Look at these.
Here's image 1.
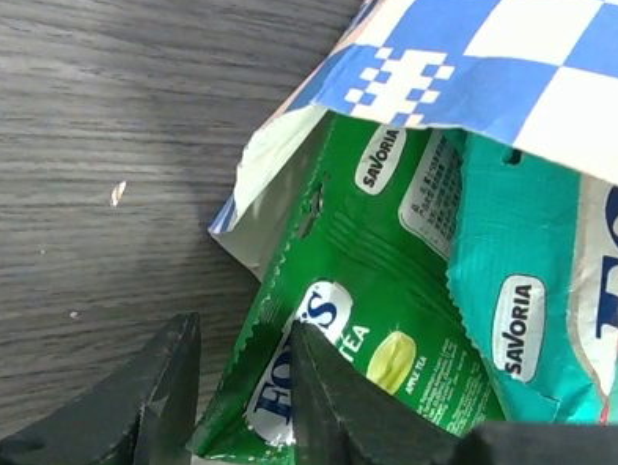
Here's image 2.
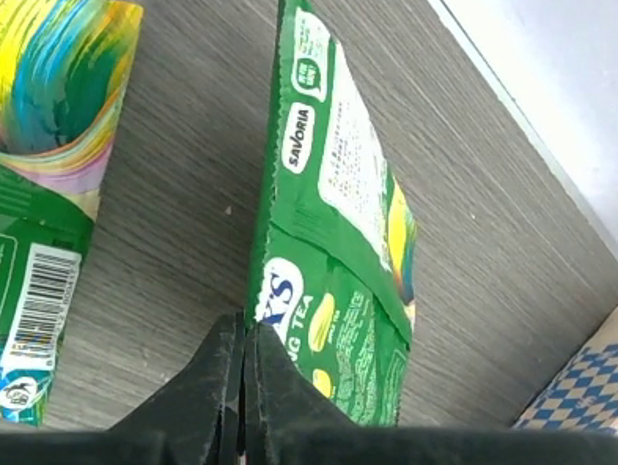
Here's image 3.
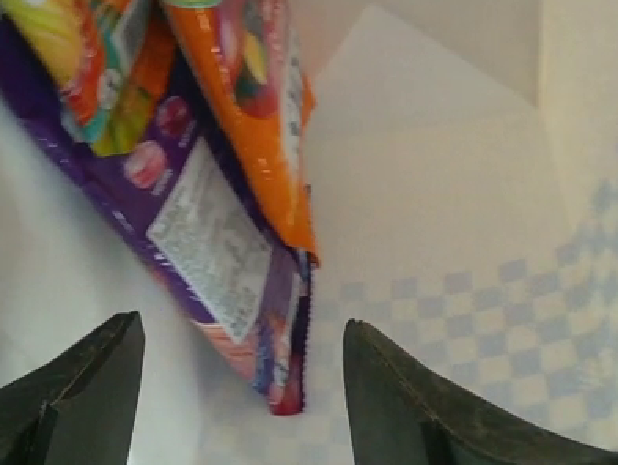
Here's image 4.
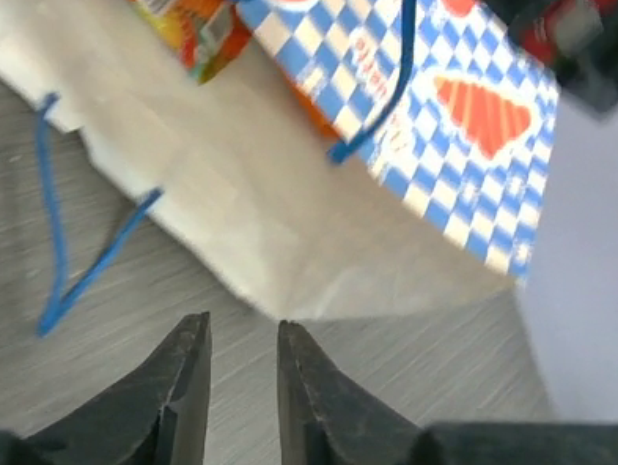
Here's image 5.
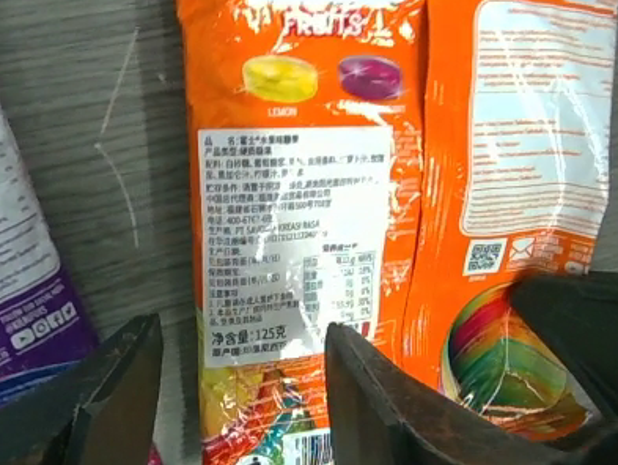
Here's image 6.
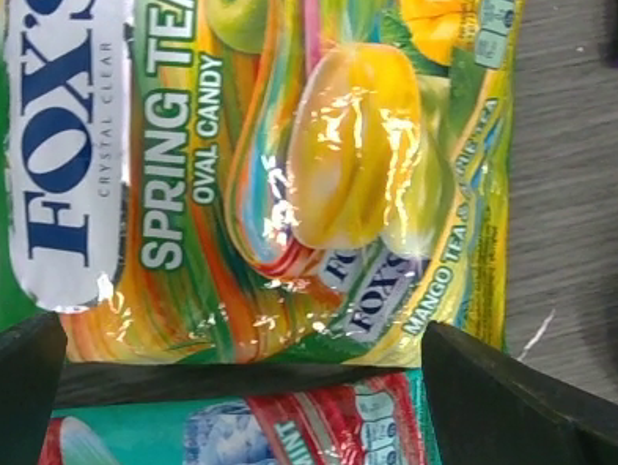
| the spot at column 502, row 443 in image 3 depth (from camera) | 8 cm |
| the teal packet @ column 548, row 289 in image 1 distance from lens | 14 cm |
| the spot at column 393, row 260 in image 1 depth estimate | 15 cm |
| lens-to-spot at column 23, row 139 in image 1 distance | 12 cm |
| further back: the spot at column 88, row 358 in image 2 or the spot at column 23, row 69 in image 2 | the spot at column 88, row 358 in image 2 |
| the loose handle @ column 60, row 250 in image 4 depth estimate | 30 cm |
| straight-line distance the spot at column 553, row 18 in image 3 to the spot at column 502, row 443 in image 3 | 24 cm |
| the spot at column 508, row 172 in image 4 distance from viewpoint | 32 cm |
